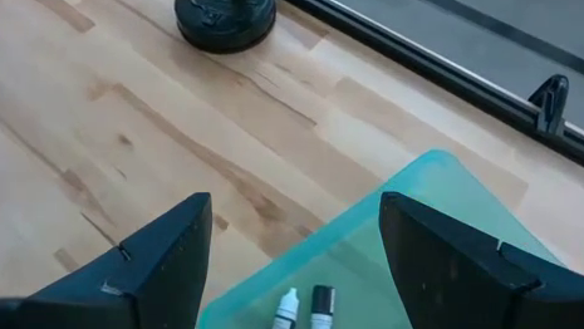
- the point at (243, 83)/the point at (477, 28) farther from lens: the point at (477, 28)
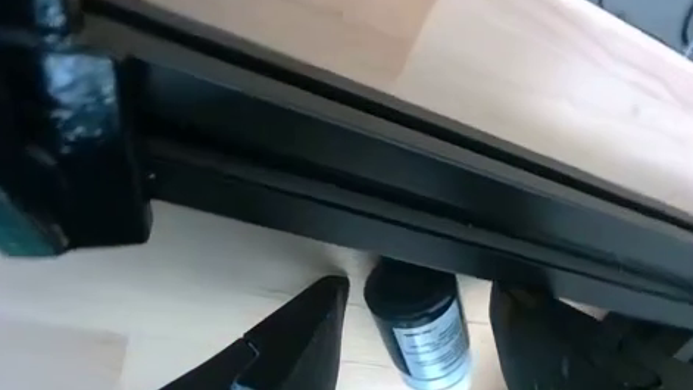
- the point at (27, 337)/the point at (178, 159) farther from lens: the point at (27, 337)
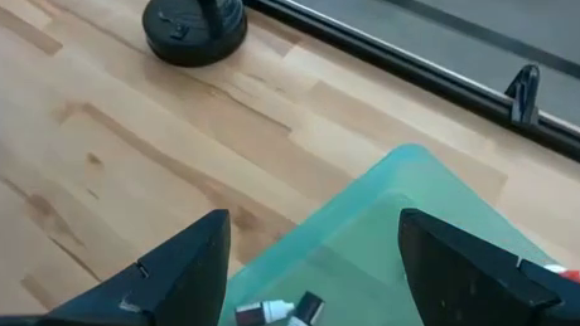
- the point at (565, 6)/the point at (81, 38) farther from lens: the point at (565, 6)
